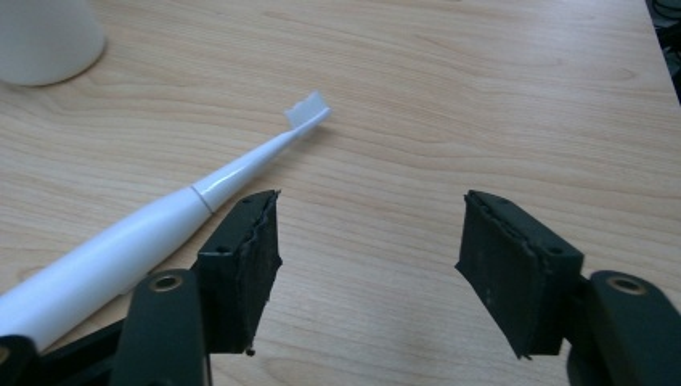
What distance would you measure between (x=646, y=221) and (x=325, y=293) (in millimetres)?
154

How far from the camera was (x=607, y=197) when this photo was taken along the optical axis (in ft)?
0.560

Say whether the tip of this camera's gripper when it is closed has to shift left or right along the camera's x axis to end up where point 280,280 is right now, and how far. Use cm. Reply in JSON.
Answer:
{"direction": "left", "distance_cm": 3.4}

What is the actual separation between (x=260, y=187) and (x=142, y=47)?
0.157m

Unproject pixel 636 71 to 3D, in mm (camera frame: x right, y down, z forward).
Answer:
(192, -79, 223)

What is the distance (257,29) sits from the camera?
0.254 m

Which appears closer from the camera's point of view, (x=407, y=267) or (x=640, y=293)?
(x=640, y=293)

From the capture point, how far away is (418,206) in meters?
0.169

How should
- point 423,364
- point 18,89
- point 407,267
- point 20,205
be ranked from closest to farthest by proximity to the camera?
point 423,364
point 407,267
point 20,205
point 18,89

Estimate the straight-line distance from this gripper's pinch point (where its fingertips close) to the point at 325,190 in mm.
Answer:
66

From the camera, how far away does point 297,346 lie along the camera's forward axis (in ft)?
0.443

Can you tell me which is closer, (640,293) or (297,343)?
(640,293)

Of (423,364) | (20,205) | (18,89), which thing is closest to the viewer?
(423,364)

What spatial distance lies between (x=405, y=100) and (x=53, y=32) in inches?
8.43

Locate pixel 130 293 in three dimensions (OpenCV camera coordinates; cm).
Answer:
(-8.8, 4.2, 14.7)

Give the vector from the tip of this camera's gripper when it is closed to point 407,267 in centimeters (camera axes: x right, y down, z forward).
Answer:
(2.1, 2.4, 4.0)

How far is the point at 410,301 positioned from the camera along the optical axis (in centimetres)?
14.4

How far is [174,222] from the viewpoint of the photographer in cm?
15.3

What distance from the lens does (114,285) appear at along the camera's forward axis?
0.140 m

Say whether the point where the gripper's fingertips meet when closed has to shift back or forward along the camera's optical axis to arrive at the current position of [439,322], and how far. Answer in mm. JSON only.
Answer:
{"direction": "forward", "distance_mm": 27}

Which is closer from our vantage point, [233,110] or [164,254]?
[164,254]

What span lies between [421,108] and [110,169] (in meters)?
0.176

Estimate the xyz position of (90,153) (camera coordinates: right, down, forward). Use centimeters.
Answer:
(-13.7, -2.2, 19.1)

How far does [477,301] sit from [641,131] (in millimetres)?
147

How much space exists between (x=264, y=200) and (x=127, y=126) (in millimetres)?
156

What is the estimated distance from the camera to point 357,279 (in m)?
0.149

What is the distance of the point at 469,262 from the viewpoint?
98 mm
